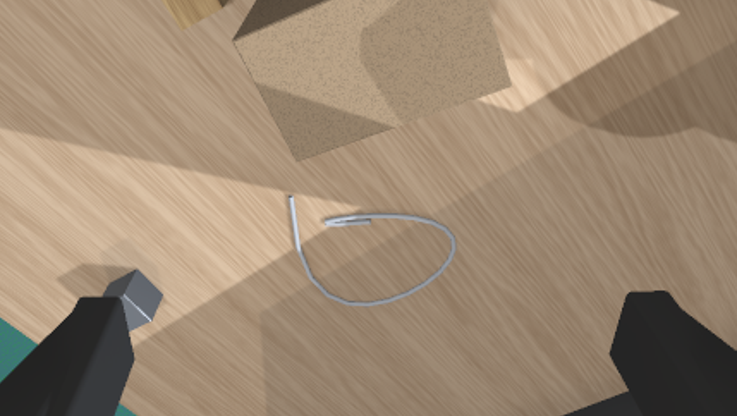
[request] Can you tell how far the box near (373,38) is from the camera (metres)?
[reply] 0.283
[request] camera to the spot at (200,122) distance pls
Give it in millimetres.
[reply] 397
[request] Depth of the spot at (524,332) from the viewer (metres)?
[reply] 0.490
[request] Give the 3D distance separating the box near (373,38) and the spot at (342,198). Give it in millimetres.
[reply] 160
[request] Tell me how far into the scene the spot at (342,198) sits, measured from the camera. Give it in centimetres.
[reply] 42.6
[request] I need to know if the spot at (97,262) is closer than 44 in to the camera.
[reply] Yes.
